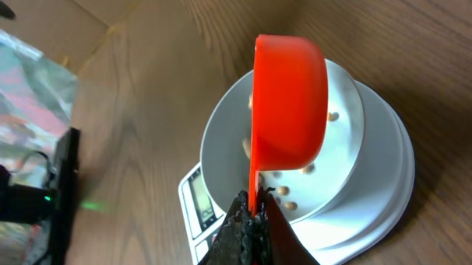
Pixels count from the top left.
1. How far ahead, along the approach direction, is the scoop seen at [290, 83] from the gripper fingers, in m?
That'd be 0.023m.
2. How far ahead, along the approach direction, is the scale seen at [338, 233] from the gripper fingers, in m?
That'd be 0.047m.
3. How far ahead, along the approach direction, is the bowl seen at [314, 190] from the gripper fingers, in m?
That'd be 0.065m.
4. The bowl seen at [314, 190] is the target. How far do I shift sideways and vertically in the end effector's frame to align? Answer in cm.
Go 4.5cm right and 3.8cm down.
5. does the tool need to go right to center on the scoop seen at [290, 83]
yep
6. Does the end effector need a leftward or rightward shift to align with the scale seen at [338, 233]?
Right, as far as I can tell.
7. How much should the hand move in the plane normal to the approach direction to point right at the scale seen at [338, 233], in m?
The gripper should go 0.059m right and 0.059m down.
